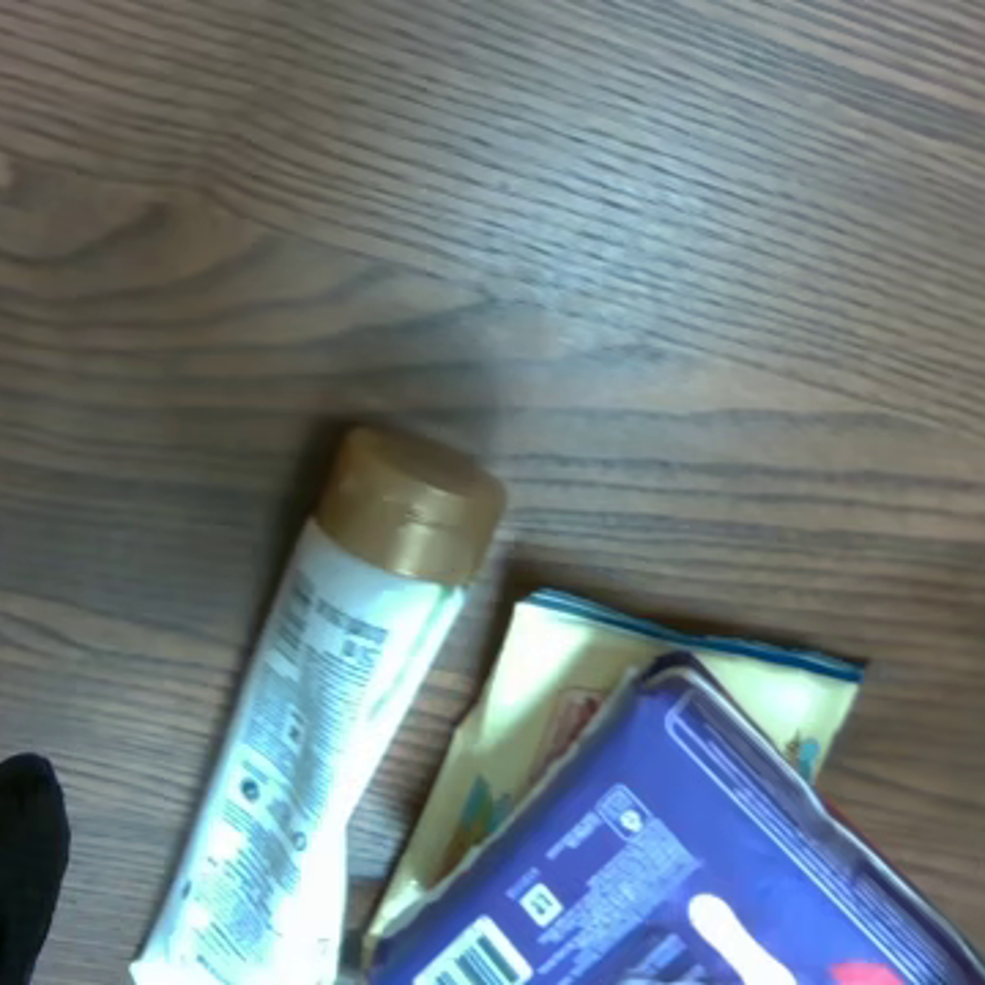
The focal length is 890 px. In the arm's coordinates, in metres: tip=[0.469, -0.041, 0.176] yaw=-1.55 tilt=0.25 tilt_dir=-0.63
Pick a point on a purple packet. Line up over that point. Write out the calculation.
Purple packet: pixel (674, 871)
Spot straight below the gripper: (430, 492)
Gap right in the image ≈ 0.056 m
Gap up in the image ≈ -0.089 m
Image right, in the arm's axes = (cos(yaw), sin(yaw)) = (cos(-1.55), sin(-1.55)) = (0.021, -1.000)
Image up, in the arm's axes = (-sin(yaw), cos(yaw)) = (1.000, 0.021)
Move = gap right × image right + gap up × image up = 0.056 × (0.021, -1.000) + (-0.089) × (1.000, 0.021) = (-0.088, -0.058) m
Goal = tip + move = (0.469, -0.041) + (-0.088, -0.058) = (0.381, -0.099) m
Distance to move = √((-0.088)² + (-0.058)²) = 0.105 m
Lined up before moving (within 0.02 m)? 0.105 ≥ 0.02, so no
